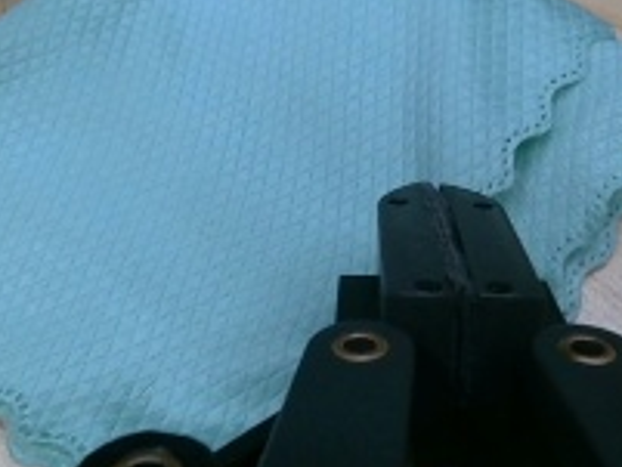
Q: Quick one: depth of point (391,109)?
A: 5.2 in.
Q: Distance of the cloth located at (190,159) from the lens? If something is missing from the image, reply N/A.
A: 5.3 in.
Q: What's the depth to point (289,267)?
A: 4.2 in.
